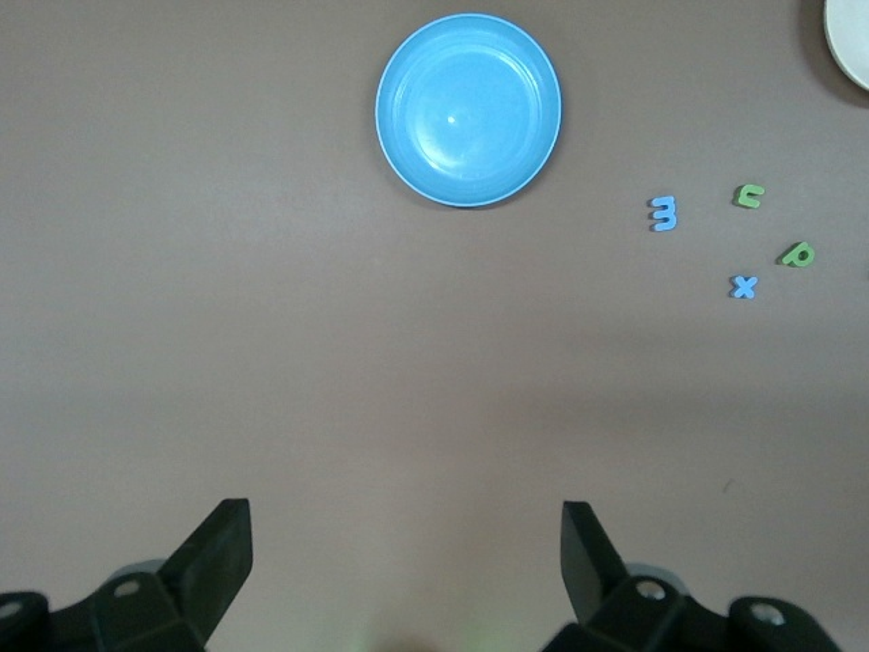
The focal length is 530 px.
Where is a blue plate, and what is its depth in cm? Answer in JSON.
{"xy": [469, 94], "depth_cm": 57.8}
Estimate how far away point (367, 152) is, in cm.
59.7
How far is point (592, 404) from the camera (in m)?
0.625
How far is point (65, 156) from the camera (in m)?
0.615
